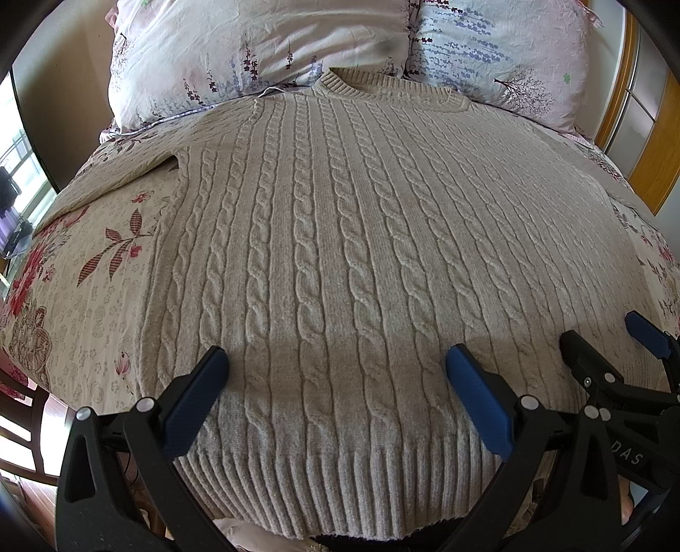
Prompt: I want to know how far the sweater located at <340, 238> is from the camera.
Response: 0.146m.

